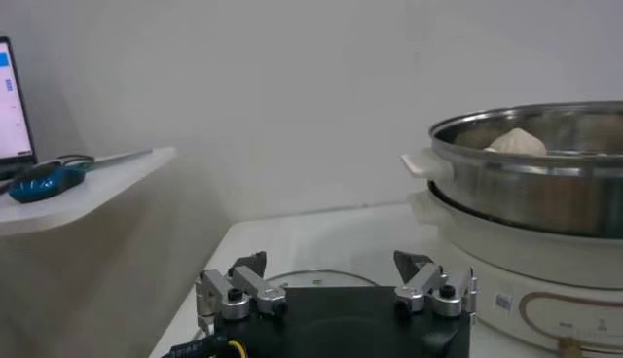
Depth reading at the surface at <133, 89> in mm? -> 687
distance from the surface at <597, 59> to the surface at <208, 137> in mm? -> 826
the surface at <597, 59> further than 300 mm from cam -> yes
